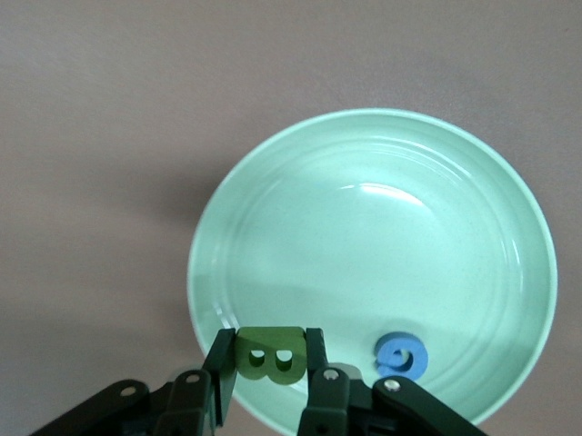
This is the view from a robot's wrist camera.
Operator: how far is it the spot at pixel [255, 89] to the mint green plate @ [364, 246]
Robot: Approx. 0.113 m
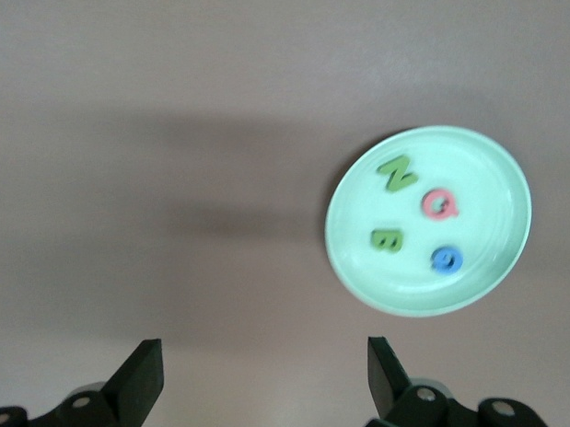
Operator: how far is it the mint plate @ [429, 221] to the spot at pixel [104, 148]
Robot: Approx. 0.345 m
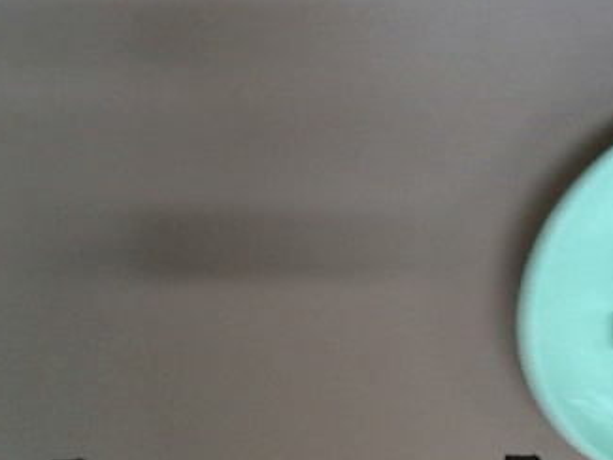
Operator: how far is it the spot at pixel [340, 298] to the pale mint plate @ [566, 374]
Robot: Approx. 0.114 m
